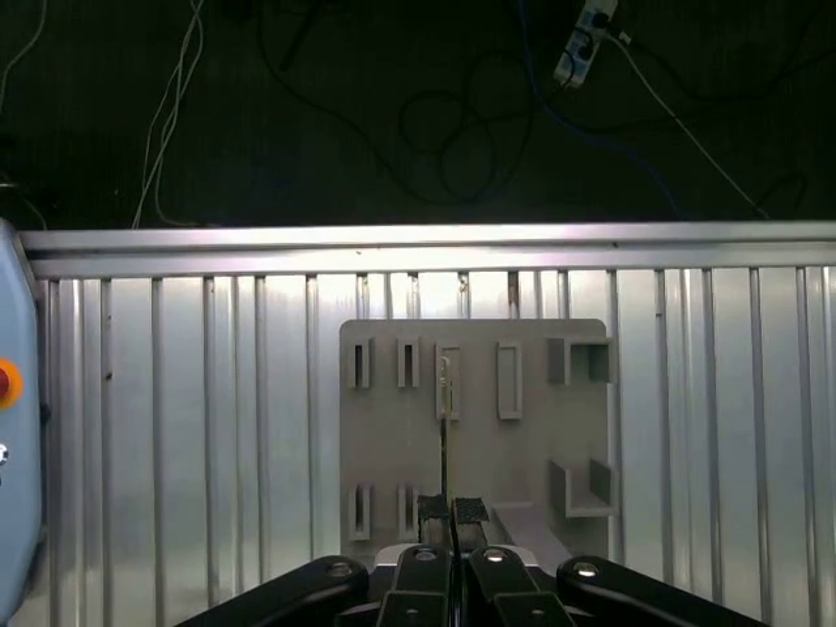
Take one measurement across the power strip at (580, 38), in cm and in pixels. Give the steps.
Physical size ≈ 7.6 cm
Endpoints: (570, 34), (599, 47)
Size in the image = √((599 − 570)² + (47 − 34)²) = 32 px
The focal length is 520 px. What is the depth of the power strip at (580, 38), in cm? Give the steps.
Distance from the camera = focal length × physical size ÷ size in the image = 520 × 7.6 ÷ 32 = 123.5 cm
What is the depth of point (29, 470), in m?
0.361
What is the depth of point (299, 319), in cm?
40.5
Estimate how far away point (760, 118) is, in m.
1.273
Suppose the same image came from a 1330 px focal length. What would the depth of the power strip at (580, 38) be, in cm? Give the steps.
Distance from the camera = focal length × physical size ÷ size in the image = 1330 × 7.6 ÷ 32 = 315.9 cm
